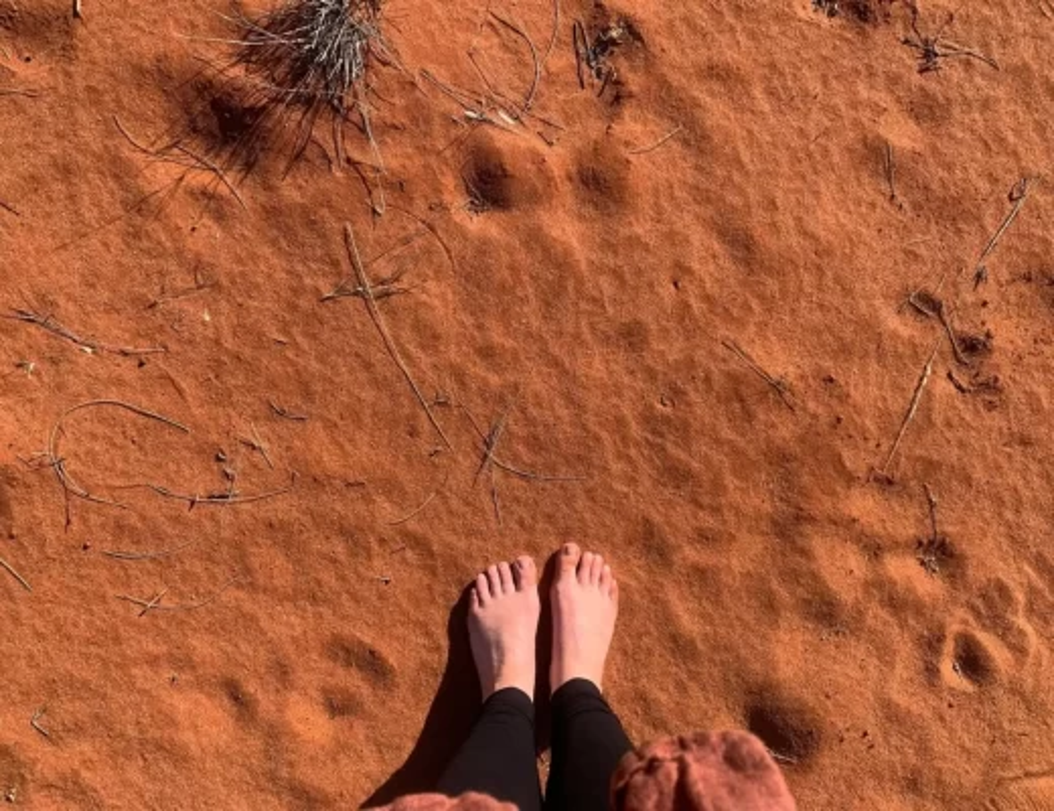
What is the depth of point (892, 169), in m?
2.531
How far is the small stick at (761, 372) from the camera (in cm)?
249.0
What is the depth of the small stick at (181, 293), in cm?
238.3
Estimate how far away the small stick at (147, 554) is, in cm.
236.3
